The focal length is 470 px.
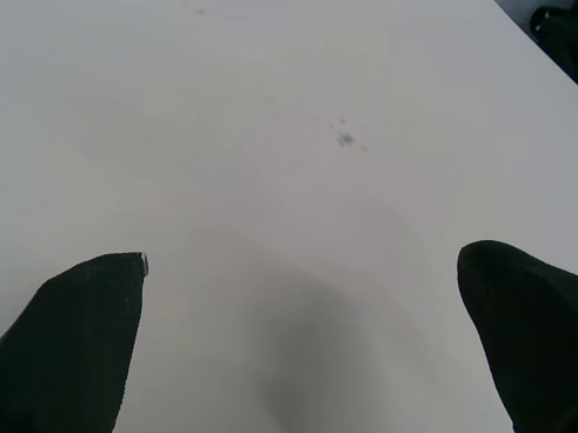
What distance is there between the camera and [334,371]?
0.378ft

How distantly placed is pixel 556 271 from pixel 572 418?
22mm

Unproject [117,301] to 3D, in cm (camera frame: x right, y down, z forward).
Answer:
(-3.1, 1.6, 8.3)

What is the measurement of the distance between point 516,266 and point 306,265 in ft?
0.218

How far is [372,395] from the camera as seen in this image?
0.110 meters

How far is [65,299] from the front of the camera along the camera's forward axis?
71 mm

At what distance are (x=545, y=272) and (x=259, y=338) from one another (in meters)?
0.072

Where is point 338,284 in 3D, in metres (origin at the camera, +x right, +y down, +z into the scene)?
(0.014, 0.019, 0.131)

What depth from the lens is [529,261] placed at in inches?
3.11

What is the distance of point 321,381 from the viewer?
11.3cm

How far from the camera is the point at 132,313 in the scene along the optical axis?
92 mm

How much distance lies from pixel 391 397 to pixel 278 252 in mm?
53

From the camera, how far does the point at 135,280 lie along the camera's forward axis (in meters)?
0.094

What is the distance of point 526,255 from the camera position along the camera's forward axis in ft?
0.269

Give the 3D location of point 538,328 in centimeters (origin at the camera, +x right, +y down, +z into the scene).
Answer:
(3.9, 1.8, 7.2)

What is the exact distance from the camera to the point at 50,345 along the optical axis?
62 mm
